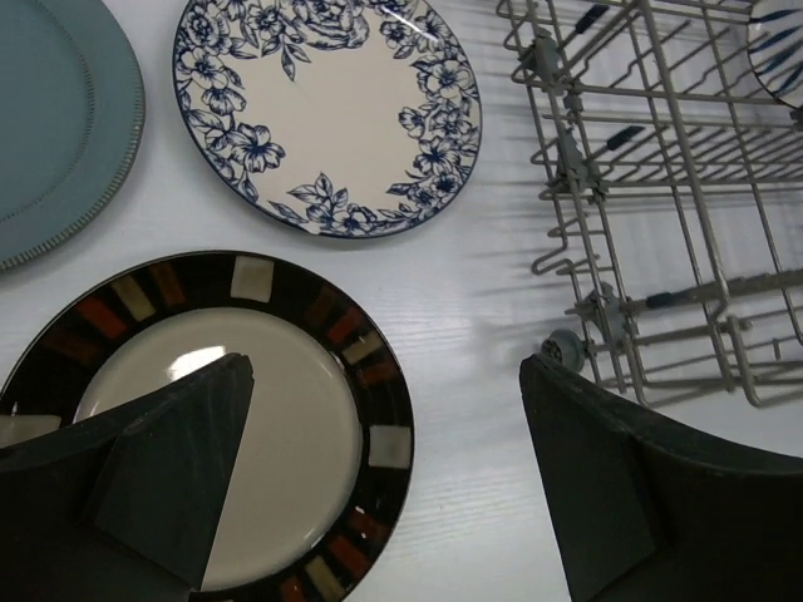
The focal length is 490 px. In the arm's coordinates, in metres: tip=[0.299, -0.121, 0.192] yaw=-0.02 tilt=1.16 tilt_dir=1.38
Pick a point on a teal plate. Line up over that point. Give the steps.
Teal plate: pixel (57, 126)
Where the gripper would land: (300, 395)
Error right in the image ≈ -0.147 m
Error up in the image ≈ 0.151 m
Image right, in the arm's axes = (cos(yaw), sin(yaw)) = (cos(-0.02), sin(-0.02)) = (1.000, -0.020)
Image up, in the arm's axes = (-sin(yaw), cos(yaw)) = (0.020, 1.000)
Move = error right × image right + error up × image up = -0.147 × (1.000, -0.020) + 0.151 × (0.020, 1.000) = (-0.144, 0.154) m
New position = tip + move = (0.299, -0.121) + (-0.144, 0.154) = (0.155, 0.033) m
Length of the move = √((-0.144)² + 0.154²) = 0.211 m
Lined up already (within 0.02 m)? 0.211 ≥ 0.02, so no
